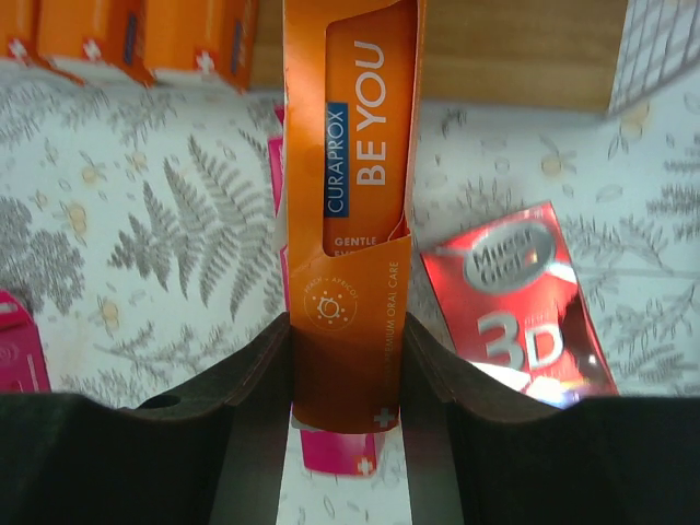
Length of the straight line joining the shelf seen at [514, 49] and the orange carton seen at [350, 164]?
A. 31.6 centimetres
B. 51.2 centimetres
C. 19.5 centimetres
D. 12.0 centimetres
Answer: D.
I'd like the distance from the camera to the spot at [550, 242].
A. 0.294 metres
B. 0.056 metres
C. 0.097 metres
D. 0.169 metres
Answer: D.
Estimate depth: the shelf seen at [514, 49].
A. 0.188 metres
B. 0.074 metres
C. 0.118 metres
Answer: A.
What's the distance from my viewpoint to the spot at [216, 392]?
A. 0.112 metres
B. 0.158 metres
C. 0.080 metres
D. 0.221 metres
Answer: C.
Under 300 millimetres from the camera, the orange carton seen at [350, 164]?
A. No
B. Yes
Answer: B.
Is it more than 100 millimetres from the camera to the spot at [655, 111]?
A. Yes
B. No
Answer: A.
